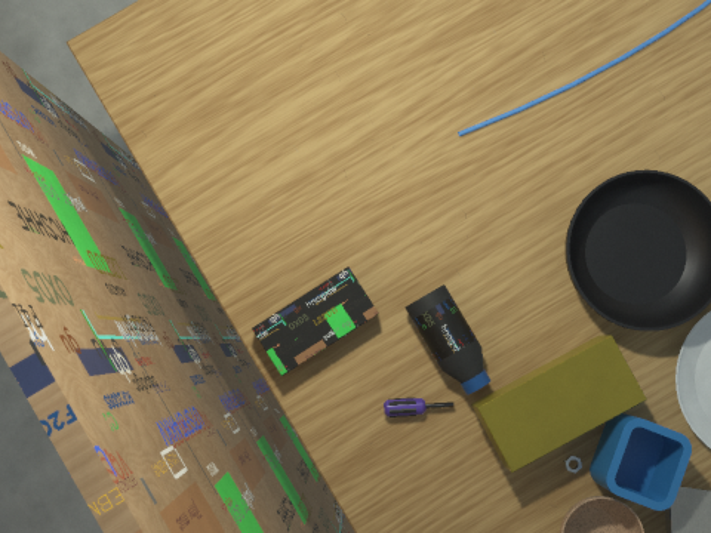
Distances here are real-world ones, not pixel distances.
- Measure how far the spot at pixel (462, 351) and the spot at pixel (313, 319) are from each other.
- approximately 16 centimetres
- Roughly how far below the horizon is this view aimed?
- approximately 86 degrees
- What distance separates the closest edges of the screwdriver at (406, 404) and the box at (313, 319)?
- approximately 8 centimetres
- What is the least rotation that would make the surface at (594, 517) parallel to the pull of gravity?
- approximately 89 degrees
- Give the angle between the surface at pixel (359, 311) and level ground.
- approximately 0 degrees
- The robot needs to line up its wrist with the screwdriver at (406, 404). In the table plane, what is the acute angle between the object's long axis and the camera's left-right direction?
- approximately 3 degrees
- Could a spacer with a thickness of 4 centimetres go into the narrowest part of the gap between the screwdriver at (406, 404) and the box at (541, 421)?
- no
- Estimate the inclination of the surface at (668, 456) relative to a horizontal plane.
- approximately 90 degrees
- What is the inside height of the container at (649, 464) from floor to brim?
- approximately 6 centimetres
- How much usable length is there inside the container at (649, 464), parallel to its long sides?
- approximately 6 centimetres
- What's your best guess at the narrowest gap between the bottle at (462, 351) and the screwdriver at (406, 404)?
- approximately 2 centimetres
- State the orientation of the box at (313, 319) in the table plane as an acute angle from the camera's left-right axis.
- approximately 33 degrees
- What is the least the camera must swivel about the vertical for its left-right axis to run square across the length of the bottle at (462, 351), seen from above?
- approximately 28 degrees
